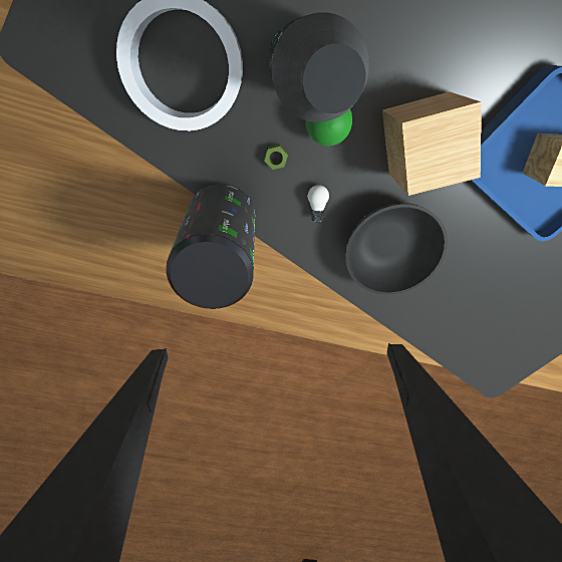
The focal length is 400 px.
Q: Moving forward 60 centimetres along where it's aimed, does the hand stay short of point <85, 129>?
A) No B) Yes
A: A
Q: depth of point <303, 231>
A) 25.8 centimetres B) 111.3 centimetres C) 42.0 centimetres D) 68.4 centimetres
A: C
Q: How far forward until the jaws are level with the block at <434, 142>?
A) 21.0 centimetres B) 44.5 centimetres
A: A
Q: Which way should I jog the tool to line it up with the roll of tape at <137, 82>, left or right?
A) left B) right
A: A
Q: What's the left-right separation from the fingertips to the bulb?
A) 4.2 centimetres right B) 4.2 centimetres left
A: A
Q: Report the distance the can lies ahead of the fingertips along the gripper's heading.
A) 130.4 centimetres B) 14.3 centimetres C) 62.4 centimetres D) 29.8 centimetres
A: B
Q: Is the target, the bowl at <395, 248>, left or right of where the fingers are?
A) left B) right
A: B
Q: Quick sanity check: is the bottle closer than 22 centimetres to the end effector tips?
A) No B) Yes
A: B
